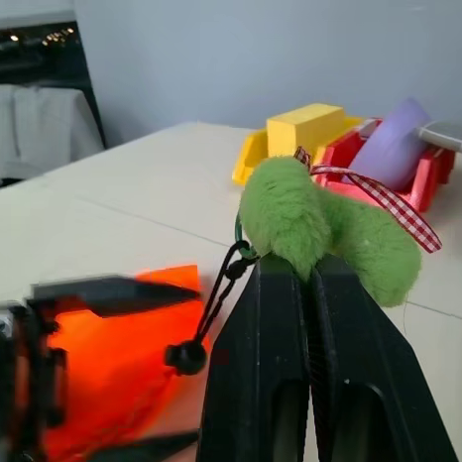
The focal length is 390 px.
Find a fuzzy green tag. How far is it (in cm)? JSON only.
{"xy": [325, 226], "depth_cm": 9.8}
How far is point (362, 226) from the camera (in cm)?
11.6
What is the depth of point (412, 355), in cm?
6.6
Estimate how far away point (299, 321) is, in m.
0.068
